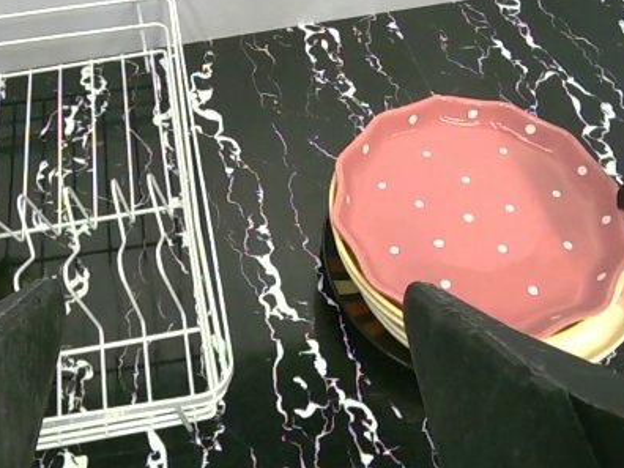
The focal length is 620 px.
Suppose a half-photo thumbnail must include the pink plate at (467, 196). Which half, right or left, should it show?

Right

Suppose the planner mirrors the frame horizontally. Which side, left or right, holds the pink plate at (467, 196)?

Left

